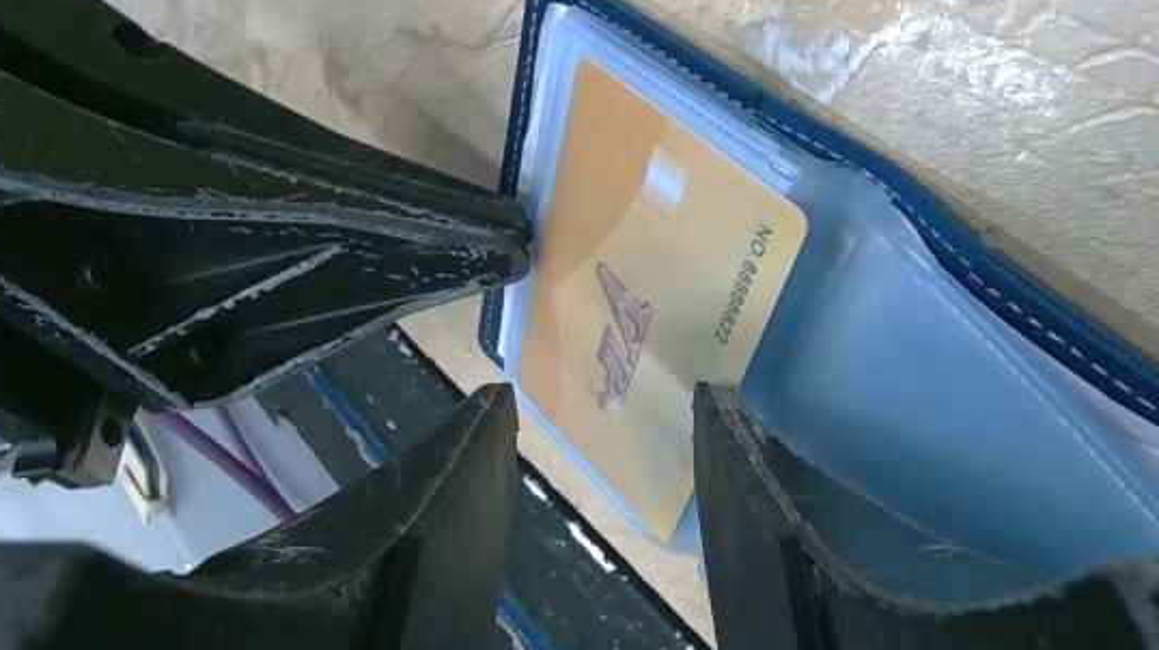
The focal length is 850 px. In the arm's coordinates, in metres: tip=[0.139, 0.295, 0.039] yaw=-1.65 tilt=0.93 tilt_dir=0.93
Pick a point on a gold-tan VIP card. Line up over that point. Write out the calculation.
Gold-tan VIP card: at (668, 250)
Going straight down, the gripper lands at: (662, 373)
Error right in the image ≈ 0.001 m
Error up in the image ≈ 0.025 m
Image right, in the arm's axes = (cos(yaw), sin(yaw)) = (cos(-1.65), sin(-1.65)) = (-0.079, -0.997)
Image up, in the arm's axes = (-sin(yaw), cos(yaw)) = (0.997, -0.079)
Move = error right × image right + error up × image up = 0.001 × (-0.079, -0.997) + 0.025 × (0.997, -0.079) = (0.025, -0.003) m
Target = tip + move = (0.139, 0.295) + (0.025, -0.003) = (0.164, 0.292) m
Distance to move = √(0.025² + (-0.003)²) = 0.025 m
Already lined up (within 0.02 m)? 0.025 ≥ 0.02, so no
